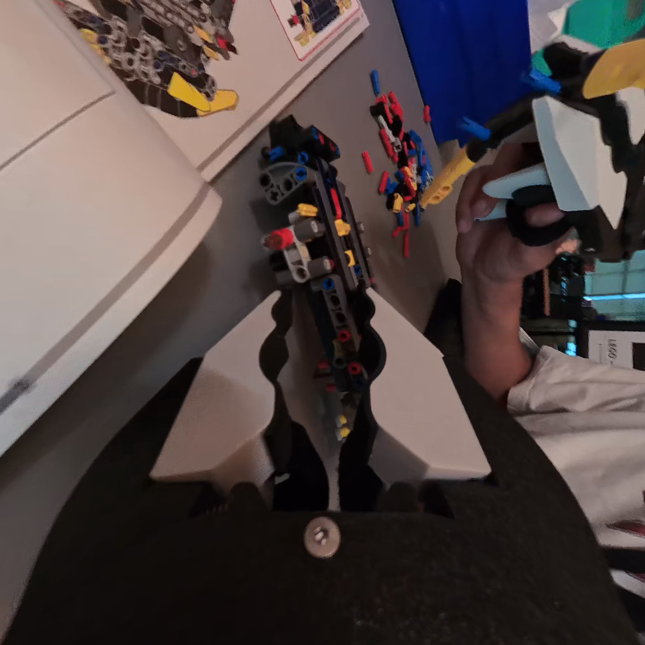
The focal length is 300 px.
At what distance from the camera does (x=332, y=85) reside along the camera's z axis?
0.21 metres

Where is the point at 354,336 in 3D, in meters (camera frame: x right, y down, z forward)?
(0.015, 0.007, 0.139)

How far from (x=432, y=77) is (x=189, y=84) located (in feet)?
1.00

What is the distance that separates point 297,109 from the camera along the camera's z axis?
184 millimetres

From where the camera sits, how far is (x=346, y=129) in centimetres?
22.4

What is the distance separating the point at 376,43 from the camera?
0.858 feet

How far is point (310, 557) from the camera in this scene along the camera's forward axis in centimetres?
4.7

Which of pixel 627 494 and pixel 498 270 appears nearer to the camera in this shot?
pixel 498 270

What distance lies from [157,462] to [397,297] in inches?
9.90

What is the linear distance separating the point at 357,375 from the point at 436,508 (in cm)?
8.0

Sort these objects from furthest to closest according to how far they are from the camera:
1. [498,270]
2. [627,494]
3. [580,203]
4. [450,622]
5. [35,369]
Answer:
[627,494]
[498,270]
[580,203]
[35,369]
[450,622]

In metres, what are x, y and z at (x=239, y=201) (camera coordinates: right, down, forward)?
(-0.040, -0.059, 0.150)

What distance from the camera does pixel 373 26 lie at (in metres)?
0.26

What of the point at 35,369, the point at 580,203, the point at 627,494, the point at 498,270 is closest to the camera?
the point at 35,369

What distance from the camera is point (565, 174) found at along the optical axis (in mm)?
138

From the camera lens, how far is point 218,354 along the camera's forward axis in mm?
96

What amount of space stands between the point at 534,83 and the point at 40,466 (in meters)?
0.22

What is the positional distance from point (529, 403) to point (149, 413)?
0.44 m

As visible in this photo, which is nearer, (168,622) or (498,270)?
(168,622)

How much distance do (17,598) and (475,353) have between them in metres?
0.40

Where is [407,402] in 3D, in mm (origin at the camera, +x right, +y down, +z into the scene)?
(22, 21, 79)

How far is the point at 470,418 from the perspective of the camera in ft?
0.24

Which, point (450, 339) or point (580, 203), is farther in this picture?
point (450, 339)
